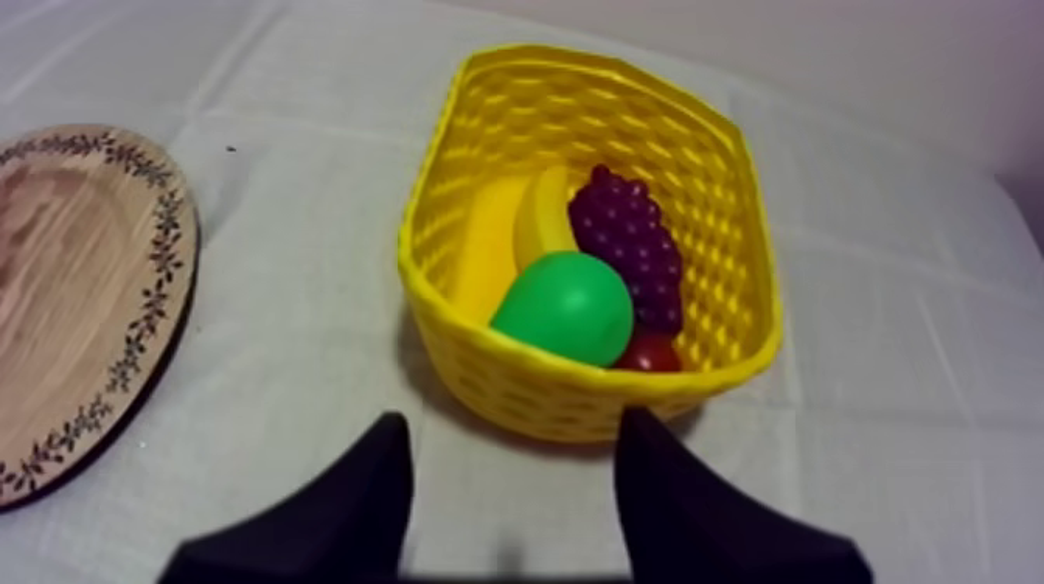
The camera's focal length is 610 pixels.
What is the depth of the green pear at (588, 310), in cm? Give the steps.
True span ≈ 6.1 cm
Edges: (514, 283), (631, 327)
Span in pixels = √((631 − 514)² + (327 − 283)²) = 125 px
Depth = focal length × true span / span in pixels = 610 × 6.1 / 125 = 29.8 cm
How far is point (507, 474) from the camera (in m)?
0.30
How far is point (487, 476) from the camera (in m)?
0.30
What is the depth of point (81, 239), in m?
0.32
